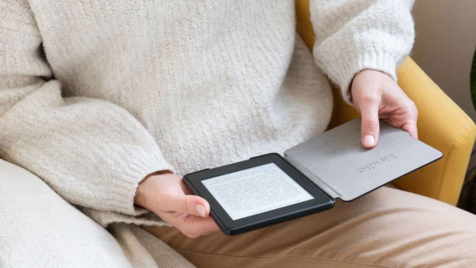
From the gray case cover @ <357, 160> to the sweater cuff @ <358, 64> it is 0.151m.
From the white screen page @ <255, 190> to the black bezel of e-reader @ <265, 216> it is 0.052m.
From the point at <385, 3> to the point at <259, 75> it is 0.194m.
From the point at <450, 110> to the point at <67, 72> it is 0.508m.
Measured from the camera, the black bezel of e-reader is 0.743m away.
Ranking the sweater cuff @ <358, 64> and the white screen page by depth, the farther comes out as the sweater cuff.
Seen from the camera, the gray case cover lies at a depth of 0.828m.
